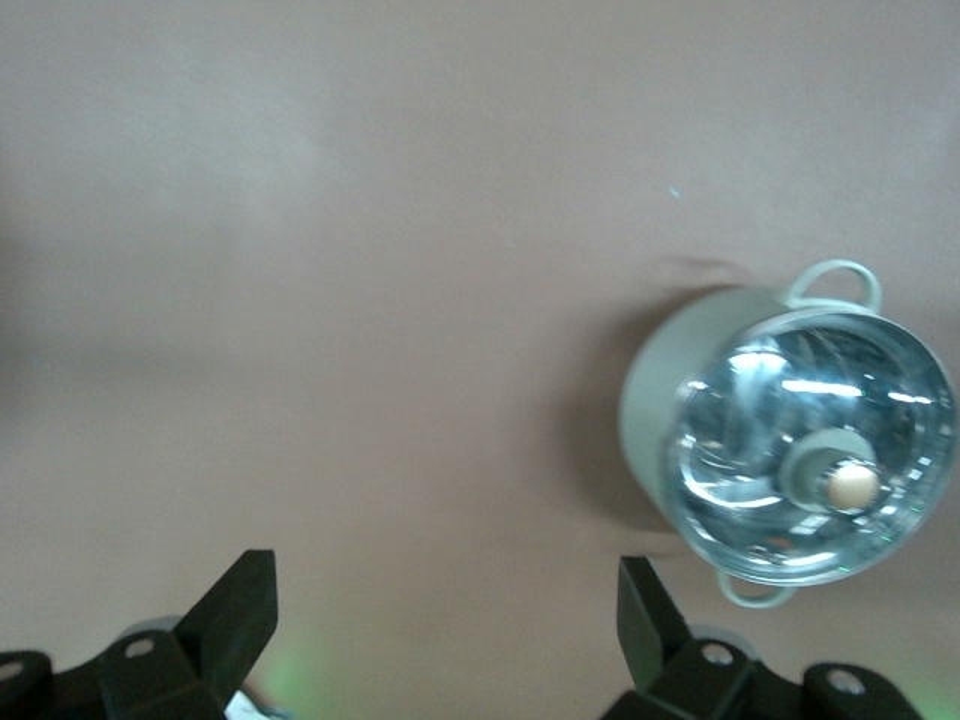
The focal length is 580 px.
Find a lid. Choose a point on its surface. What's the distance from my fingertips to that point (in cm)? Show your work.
Where the fingertips would meet: at (448, 586), depth: about 16.4 cm
Lid: at (807, 456), depth: about 42.8 cm
Forward = object depth - fingertip depth = 42.8 - 16.4 = 26.4 cm
Right of the fingertips: about 25.0 cm
Down from the fingertips: about 0.5 cm
Total distance = sqrt(forward^2 + right^2 + down^2) = sqrt(26.4^2 + 25.0^2 + 0.5^2) = 36.4 cm
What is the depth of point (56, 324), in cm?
55.5
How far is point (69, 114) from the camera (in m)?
0.512
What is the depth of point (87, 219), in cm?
53.4
